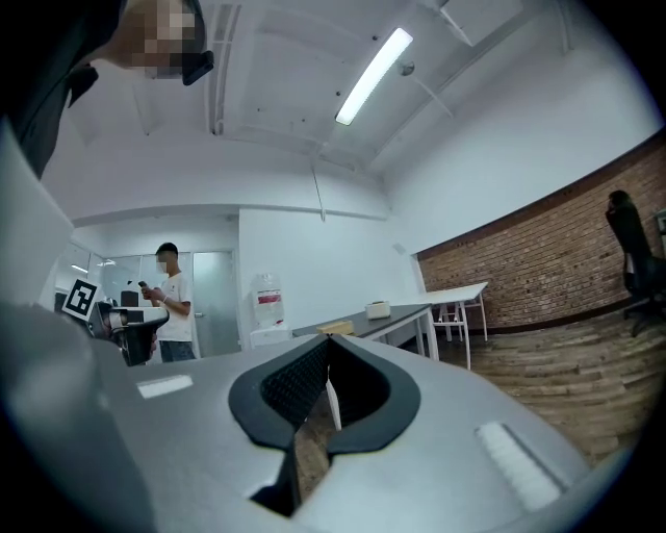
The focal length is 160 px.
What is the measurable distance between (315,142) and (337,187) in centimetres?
76.2

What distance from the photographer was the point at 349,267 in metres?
1.934

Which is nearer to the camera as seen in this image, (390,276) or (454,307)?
(454,307)

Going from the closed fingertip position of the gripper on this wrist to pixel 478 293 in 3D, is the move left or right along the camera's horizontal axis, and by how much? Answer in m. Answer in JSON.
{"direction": "right", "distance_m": 1.296}

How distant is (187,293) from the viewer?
2453mm

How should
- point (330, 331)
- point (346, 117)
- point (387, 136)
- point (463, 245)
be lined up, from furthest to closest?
point (387, 136)
point (463, 245)
point (346, 117)
point (330, 331)

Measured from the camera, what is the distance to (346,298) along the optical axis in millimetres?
1800

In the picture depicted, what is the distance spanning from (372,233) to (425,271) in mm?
1026

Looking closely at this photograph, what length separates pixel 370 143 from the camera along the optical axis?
2.131 m

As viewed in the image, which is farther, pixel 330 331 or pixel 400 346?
pixel 400 346

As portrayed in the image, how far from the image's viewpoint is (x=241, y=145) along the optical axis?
65.74 inches

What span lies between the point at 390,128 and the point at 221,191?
2454 millimetres

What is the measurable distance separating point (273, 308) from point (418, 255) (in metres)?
2.232

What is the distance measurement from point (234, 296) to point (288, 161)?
8.810 ft

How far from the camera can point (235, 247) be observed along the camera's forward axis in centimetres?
310.7

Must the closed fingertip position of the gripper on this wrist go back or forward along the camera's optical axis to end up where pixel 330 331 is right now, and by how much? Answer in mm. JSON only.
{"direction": "forward", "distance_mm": 818}

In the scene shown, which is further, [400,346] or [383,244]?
[383,244]

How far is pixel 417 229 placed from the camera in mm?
2161

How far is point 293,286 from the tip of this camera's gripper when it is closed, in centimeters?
153.0

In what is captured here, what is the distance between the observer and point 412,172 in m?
2.101

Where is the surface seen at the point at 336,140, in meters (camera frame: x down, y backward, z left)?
(-1.807, -1.990, -0.062)

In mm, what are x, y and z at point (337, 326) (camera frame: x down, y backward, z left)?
(410, -963, -33)

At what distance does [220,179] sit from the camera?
1443 mm

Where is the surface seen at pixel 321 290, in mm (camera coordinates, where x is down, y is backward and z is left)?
(313, -1689, 124)

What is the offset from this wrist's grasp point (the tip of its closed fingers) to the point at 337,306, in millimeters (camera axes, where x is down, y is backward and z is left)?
(445, -1618, -65)

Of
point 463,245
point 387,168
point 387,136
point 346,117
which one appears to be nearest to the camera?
point 346,117

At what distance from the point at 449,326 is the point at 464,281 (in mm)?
639
